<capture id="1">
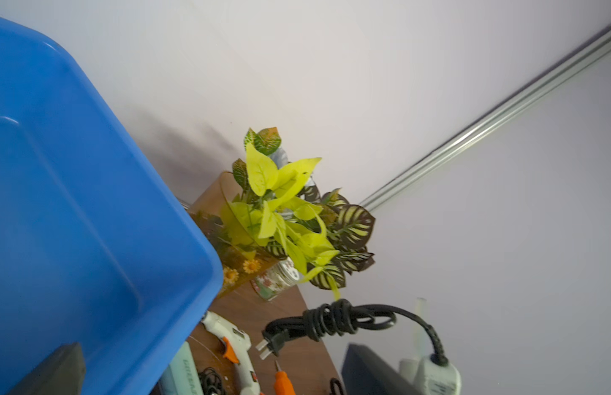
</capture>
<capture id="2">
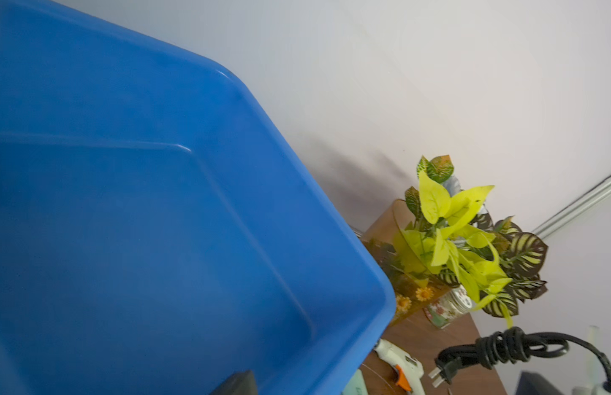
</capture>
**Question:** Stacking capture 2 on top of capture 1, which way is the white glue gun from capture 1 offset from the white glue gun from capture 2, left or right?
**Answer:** left

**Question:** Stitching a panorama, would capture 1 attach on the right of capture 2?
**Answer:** yes

